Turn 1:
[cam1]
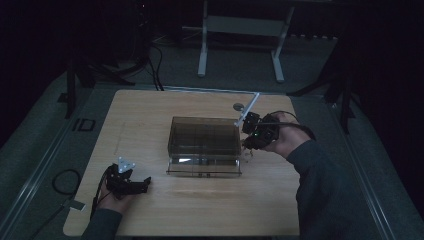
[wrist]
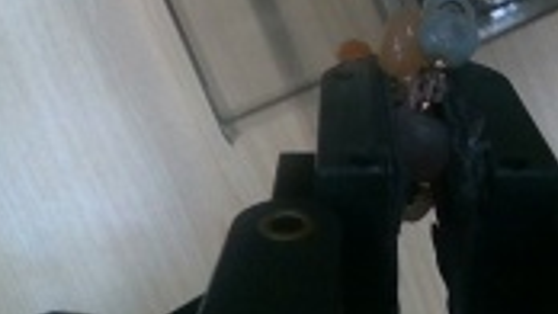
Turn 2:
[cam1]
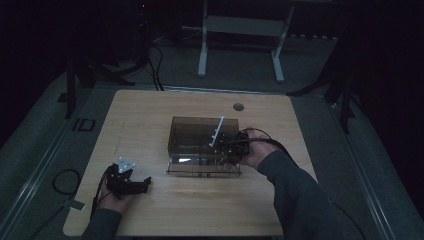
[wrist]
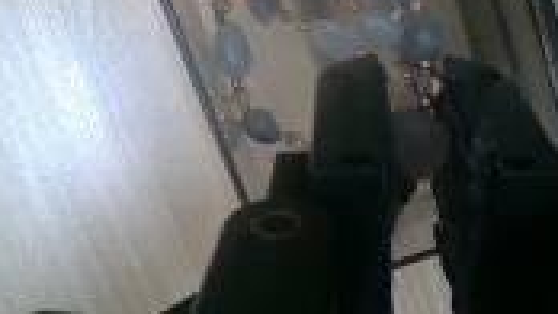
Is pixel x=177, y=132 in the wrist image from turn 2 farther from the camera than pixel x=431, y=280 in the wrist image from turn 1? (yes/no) no
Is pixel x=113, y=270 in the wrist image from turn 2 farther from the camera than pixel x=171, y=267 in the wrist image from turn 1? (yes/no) no
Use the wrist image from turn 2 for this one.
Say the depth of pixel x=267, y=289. 66 millimeters
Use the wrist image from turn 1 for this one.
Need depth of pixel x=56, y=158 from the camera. 302 millimeters
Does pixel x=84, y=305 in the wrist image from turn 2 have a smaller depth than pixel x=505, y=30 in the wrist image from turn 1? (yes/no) no
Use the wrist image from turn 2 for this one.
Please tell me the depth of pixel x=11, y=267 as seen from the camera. 237 millimeters
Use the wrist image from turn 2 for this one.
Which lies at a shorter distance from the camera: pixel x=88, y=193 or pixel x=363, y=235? pixel x=363, y=235
